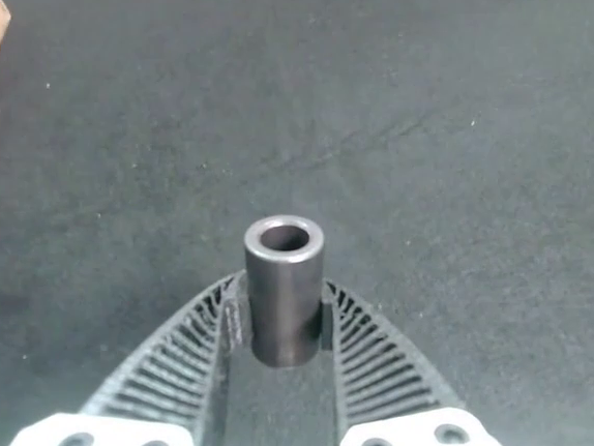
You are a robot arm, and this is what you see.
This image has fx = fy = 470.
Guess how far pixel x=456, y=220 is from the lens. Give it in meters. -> ~0.204 m.
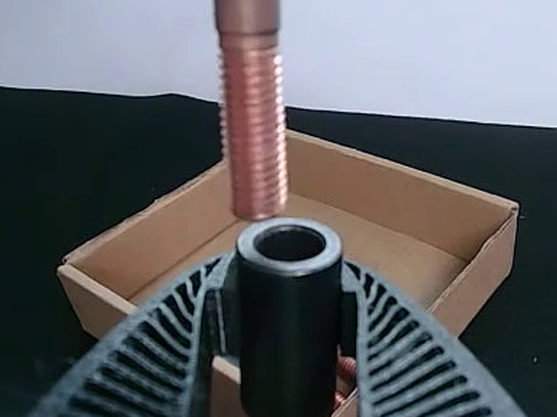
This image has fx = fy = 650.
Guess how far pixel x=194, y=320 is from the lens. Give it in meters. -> ~0.110 m.
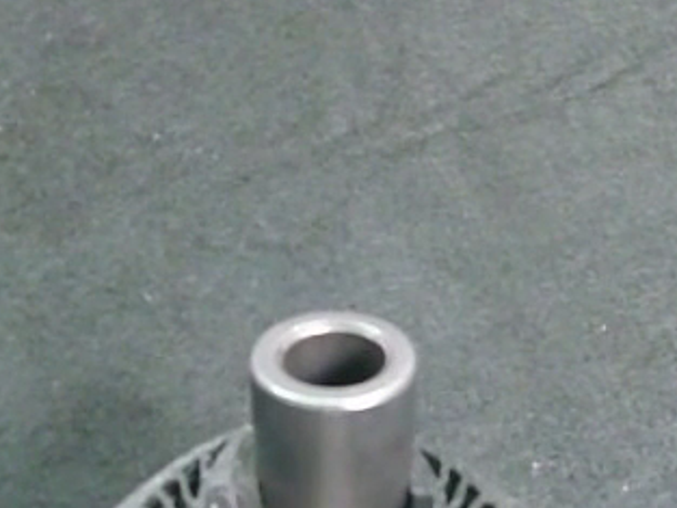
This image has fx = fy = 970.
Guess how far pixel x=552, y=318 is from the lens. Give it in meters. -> ~0.188 m.
